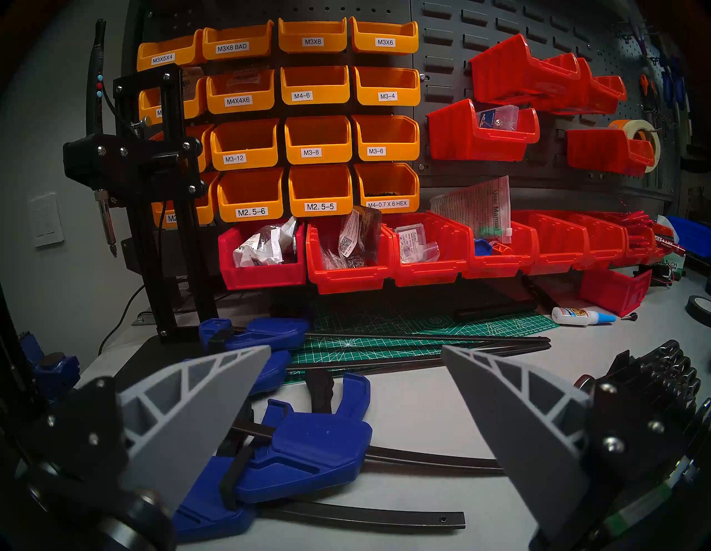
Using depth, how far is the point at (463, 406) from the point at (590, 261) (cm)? 32.0 cm.
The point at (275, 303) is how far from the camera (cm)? 43.9 cm.
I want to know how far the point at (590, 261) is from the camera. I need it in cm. 37.5 cm.
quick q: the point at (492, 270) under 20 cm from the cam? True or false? False.
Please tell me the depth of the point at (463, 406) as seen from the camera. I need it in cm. 26.6 cm.
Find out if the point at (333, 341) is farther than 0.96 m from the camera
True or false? False.
